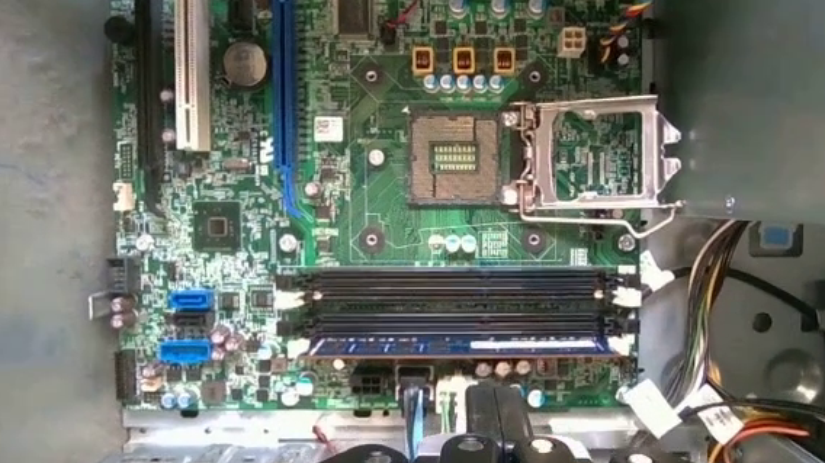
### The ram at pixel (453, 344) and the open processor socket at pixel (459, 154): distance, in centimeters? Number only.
8.6

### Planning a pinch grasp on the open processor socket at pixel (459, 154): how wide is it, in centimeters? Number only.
4.0

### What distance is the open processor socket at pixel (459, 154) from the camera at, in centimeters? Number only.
26.6

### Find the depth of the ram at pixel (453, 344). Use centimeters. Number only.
25.3

